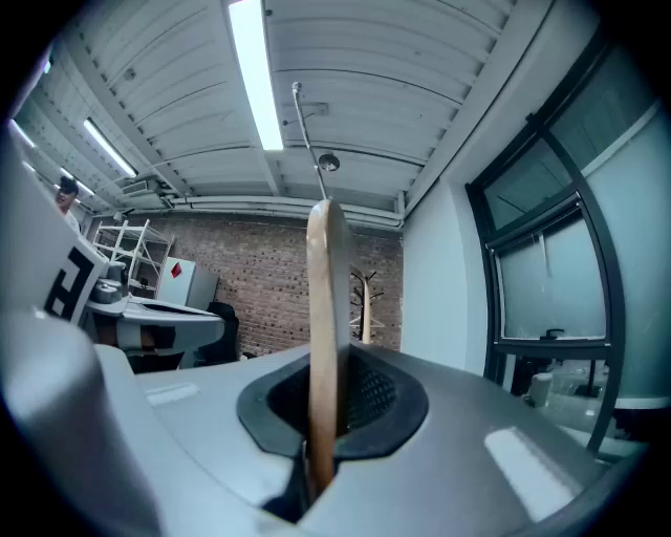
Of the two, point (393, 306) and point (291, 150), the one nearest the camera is point (291, 150).
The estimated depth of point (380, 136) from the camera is 1.3 m.
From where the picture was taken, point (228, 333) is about 1.4 m away.
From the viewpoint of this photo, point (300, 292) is 2.0 m away.
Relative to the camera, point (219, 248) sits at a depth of 2.1 m.
